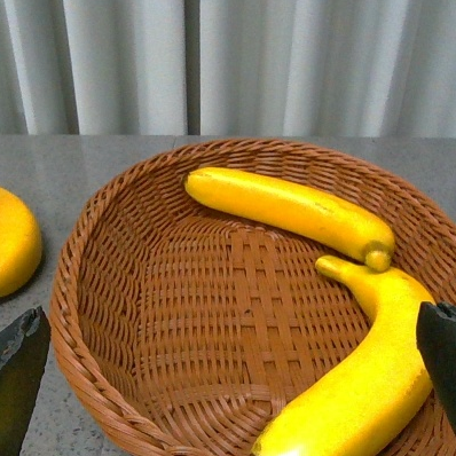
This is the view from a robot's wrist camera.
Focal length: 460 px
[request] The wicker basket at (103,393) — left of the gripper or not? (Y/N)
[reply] Y.
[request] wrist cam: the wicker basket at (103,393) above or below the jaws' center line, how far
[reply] Down by 9.5 cm.
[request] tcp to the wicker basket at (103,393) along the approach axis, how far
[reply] About 5.5 cm.
